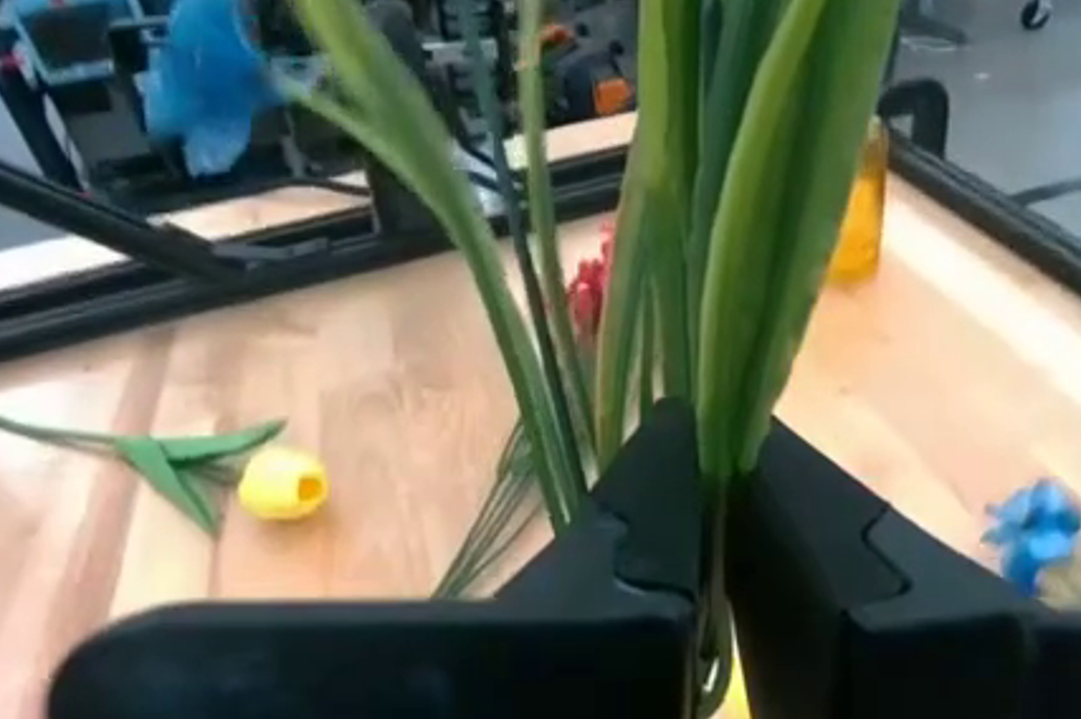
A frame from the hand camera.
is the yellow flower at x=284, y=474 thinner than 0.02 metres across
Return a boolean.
False
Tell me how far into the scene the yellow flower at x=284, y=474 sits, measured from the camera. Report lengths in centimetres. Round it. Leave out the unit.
39
